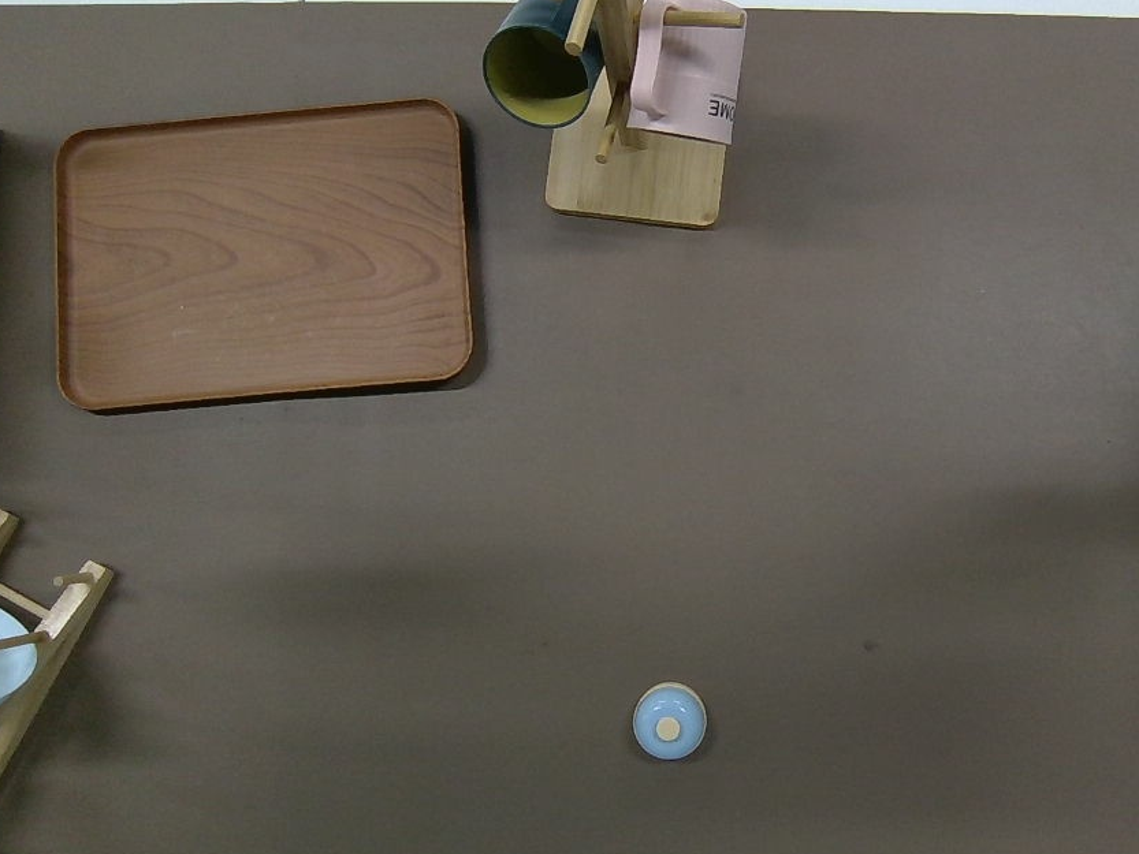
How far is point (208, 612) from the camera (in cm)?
83.5
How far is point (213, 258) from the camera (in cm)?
85.7
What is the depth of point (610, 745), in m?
0.829
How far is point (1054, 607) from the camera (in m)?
0.843
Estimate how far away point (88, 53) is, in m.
0.881
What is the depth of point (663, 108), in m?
0.680
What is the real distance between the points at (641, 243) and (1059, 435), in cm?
42.3
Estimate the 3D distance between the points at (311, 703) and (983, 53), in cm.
86.0
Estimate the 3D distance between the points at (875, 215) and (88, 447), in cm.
75.3
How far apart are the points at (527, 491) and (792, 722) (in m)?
0.317
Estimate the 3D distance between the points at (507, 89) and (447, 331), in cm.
23.4
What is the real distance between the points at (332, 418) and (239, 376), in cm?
9.2
